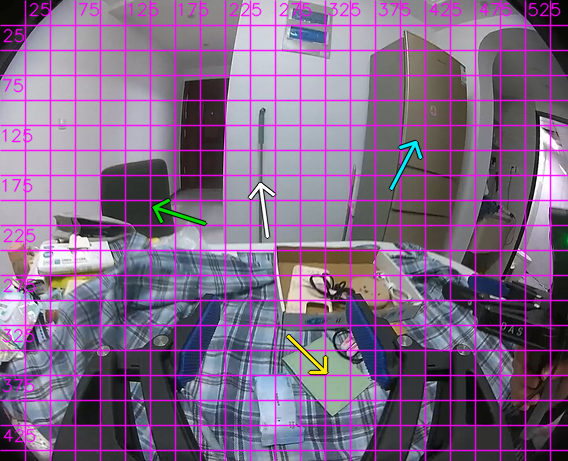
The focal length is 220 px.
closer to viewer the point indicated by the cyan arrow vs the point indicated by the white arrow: point indicated by the cyan arrow
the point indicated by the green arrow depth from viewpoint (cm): 91.8
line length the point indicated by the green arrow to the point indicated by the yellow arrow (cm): 101.8
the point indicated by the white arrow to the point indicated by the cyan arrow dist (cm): 97.8
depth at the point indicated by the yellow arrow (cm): 22.1
